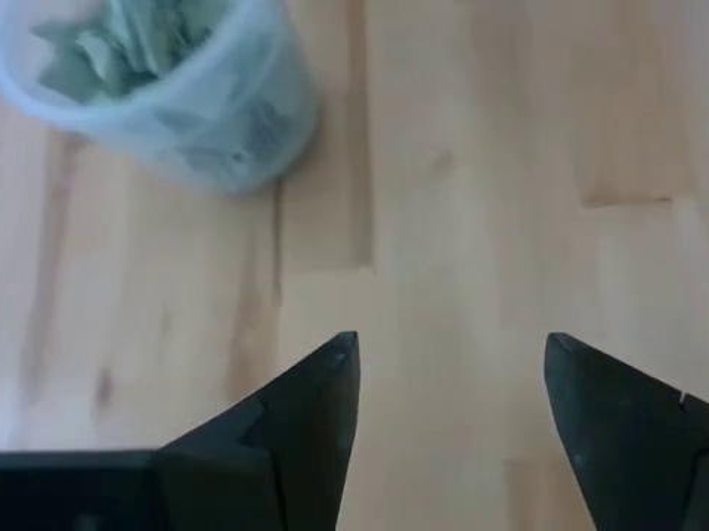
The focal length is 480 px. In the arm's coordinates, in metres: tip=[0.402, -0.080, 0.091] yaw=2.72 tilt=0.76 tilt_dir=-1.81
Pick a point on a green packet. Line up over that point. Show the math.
Green packet: pixel (121, 46)
Spot straight below the gripper: (473, 403)
Offset right in the image ≈ -0.113 m
Offset up in the image ≈ 0.114 m
Image right, in the arm's axes = (cos(yaw), sin(yaw)) = (cos(2.72), sin(2.72)) = (-0.912, 0.409)
Image up, in the arm's axes = (-sin(yaw), cos(yaw)) = (-0.409, -0.912)
Move = offset right × image right + offset up × image up = -0.113 × (-0.912, 0.409) + 0.114 × (-0.409, -0.912) = (0.056, -0.150) m
New position = tip + move = (0.402, -0.080) + (0.056, -0.150) = (0.458, -0.230) m
Distance to move = √(0.056² + (-0.150)²) = 0.160 m
Lined up before the move (within 0.02 m)? 0.160 ≥ 0.02, so no
